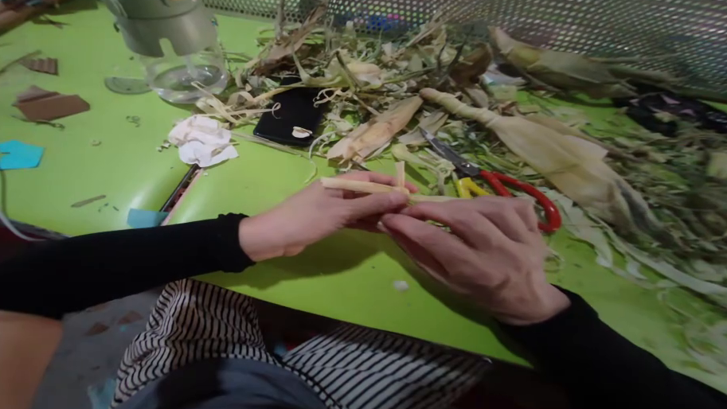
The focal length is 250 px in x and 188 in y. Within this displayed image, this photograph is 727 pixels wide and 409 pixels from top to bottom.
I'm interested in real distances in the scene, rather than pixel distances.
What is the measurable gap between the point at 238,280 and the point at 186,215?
3.99 inches

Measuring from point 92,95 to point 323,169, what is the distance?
0.357 meters

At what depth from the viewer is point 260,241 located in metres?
0.174

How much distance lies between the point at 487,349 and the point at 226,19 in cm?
69.7

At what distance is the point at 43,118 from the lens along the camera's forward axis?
0.193 metres

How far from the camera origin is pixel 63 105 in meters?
0.206

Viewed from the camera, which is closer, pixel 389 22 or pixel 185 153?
pixel 185 153

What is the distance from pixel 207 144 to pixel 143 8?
0.577 feet

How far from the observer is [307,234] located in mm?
184

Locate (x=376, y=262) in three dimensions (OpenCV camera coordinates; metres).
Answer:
(0.009, 0.076, 0.283)

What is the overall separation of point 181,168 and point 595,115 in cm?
65.4

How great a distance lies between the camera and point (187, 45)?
0.678 ft

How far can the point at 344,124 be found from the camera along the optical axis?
0.347 meters

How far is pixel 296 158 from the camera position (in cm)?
30.1

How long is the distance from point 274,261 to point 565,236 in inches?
13.14

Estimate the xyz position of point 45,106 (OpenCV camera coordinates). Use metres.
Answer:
(-0.404, -0.169, 0.196)

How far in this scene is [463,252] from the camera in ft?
0.643

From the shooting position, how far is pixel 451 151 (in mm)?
384

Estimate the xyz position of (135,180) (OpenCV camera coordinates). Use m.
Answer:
(-0.246, -0.032, 0.214)
